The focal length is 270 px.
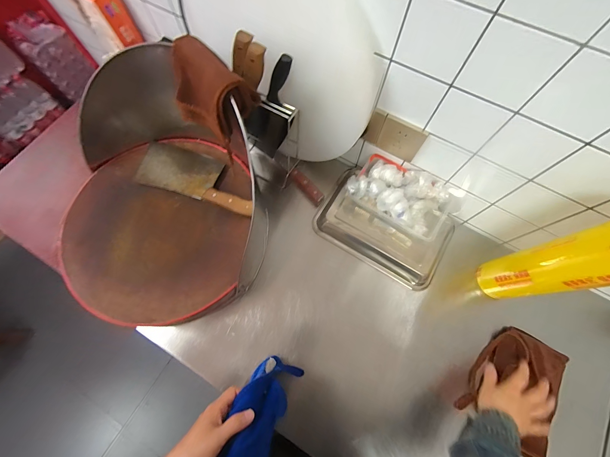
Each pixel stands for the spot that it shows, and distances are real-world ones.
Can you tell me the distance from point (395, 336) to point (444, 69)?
50.8 centimetres

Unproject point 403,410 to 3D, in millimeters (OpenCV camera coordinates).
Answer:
(201, 373, 552)

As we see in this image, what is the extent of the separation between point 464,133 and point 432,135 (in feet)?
0.178

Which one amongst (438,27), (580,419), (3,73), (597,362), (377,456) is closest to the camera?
(438,27)

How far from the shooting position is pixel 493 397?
467 millimetres

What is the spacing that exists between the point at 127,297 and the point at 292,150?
1.570 feet

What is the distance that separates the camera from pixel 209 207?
0.593 m

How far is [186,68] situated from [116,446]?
159.7 cm

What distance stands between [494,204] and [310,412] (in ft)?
1.912

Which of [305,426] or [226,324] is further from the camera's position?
[226,324]

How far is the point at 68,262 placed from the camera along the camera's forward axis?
0.577m

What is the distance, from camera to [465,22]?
0.339m

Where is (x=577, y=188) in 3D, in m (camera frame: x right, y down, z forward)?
(0.462, -0.068, 0.458)

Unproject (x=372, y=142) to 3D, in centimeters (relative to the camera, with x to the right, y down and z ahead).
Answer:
(14.7, -18.8, 59.0)

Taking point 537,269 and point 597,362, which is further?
point 597,362

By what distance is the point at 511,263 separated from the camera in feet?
1.768

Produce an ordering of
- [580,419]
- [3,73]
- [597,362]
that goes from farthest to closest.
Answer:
[3,73]
[597,362]
[580,419]

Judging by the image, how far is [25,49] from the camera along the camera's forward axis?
5.226ft

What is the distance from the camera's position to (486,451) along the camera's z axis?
392 mm

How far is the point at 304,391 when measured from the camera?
0.551 metres

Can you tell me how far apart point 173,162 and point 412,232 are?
0.564m

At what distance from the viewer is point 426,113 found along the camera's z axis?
1.558 feet

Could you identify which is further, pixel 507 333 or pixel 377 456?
pixel 507 333
